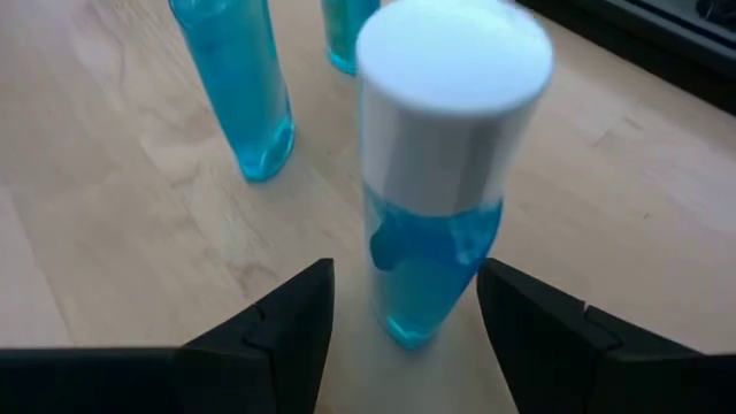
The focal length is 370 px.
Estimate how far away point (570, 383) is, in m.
0.064
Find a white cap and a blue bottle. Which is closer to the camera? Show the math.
White cap: at (455, 58), depth ≈ 4.7 cm
Blue bottle: at (225, 24), depth ≈ 9.5 cm
Depths: 4.7 < 9.5
Closer to the camera: white cap
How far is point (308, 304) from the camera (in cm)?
7.5
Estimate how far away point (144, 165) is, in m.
0.152
